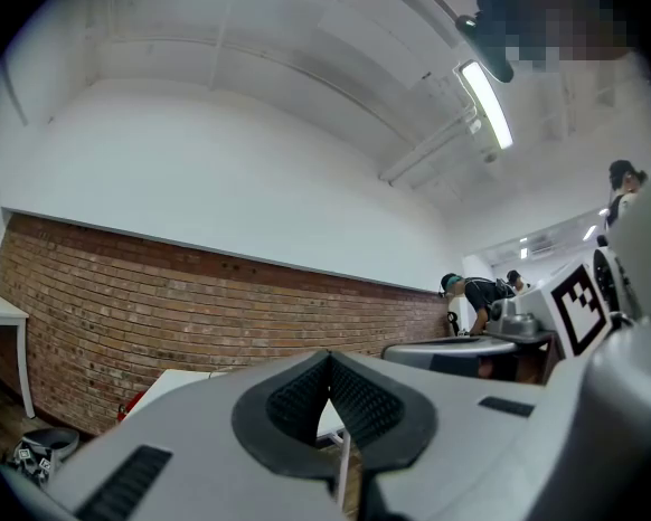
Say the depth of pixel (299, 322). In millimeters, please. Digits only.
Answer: 1154
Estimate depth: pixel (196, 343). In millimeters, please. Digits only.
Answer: 782
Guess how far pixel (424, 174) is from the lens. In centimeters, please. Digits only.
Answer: 228.3
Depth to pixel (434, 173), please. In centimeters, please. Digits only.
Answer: 224.7
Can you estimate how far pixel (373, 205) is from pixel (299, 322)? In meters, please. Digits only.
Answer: 1.413
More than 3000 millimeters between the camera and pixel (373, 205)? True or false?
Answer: False.
